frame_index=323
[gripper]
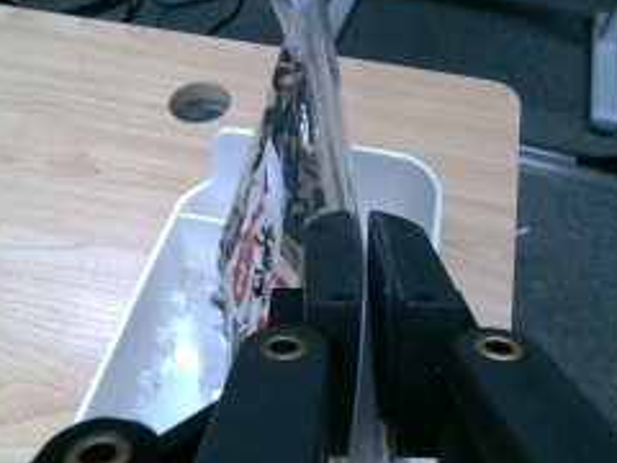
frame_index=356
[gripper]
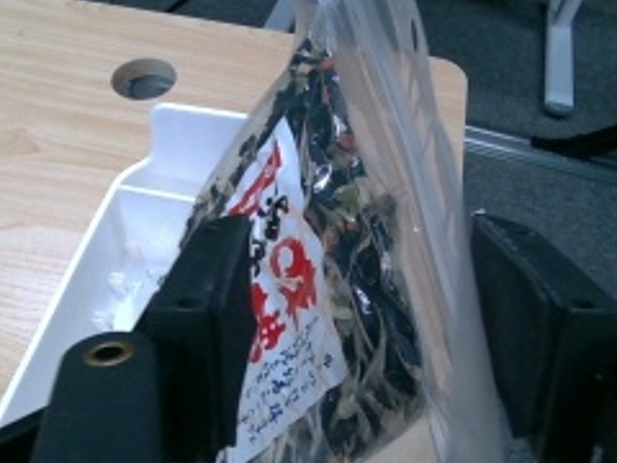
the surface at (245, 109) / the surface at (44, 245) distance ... 17.2 cm
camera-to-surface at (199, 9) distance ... 152.6 cm
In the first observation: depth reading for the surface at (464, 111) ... 44.2 cm
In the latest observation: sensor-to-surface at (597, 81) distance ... 144.3 cm
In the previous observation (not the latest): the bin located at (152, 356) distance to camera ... 30.1 cm
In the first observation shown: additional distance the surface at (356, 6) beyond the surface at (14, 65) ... 114.8 cm
